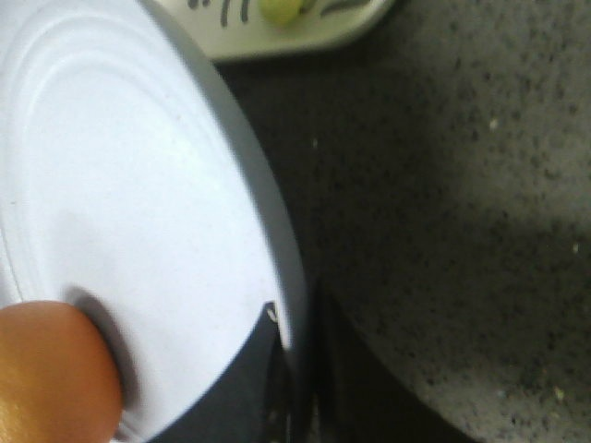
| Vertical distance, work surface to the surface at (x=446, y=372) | 0 centimeters |
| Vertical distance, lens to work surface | 15 centimeters |
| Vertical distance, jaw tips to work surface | 6 centimeters |
